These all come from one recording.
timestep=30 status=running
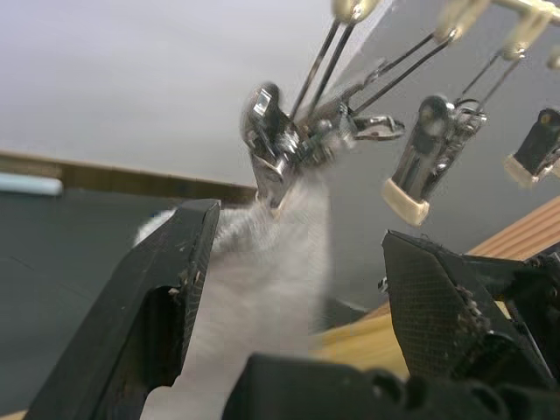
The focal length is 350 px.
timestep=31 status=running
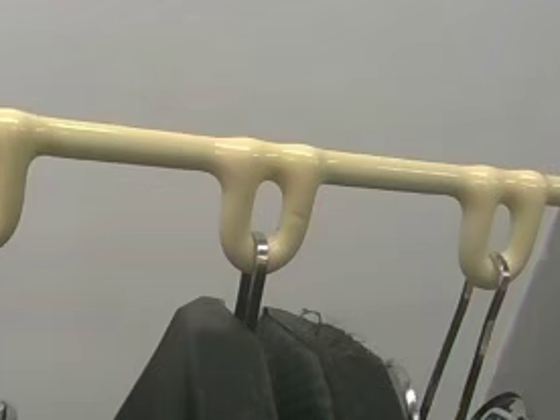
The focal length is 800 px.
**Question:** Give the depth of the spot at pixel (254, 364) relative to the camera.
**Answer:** 77 mm

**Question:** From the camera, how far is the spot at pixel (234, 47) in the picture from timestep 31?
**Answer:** 650 mm

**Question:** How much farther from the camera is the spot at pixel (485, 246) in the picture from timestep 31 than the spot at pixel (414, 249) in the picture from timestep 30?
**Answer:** 69 mm

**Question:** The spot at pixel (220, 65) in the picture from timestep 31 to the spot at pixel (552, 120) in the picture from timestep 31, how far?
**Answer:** 316 mm

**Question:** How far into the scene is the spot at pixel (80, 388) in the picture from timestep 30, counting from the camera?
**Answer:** 55 mm

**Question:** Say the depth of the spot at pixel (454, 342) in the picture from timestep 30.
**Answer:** 68 mm

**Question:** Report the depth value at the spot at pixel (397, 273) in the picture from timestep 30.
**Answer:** 98 mm

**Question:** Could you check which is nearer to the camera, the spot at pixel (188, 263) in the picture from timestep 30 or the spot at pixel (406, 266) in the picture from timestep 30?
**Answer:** the spot at pixel (188, 263) in the picture from timestep 30

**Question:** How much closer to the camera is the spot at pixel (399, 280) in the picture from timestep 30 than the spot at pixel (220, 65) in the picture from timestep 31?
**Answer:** 555 mm

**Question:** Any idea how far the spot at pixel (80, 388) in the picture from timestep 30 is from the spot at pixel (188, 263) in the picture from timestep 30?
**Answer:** 27 mm

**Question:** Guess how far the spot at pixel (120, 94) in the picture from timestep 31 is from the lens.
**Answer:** 633 mm

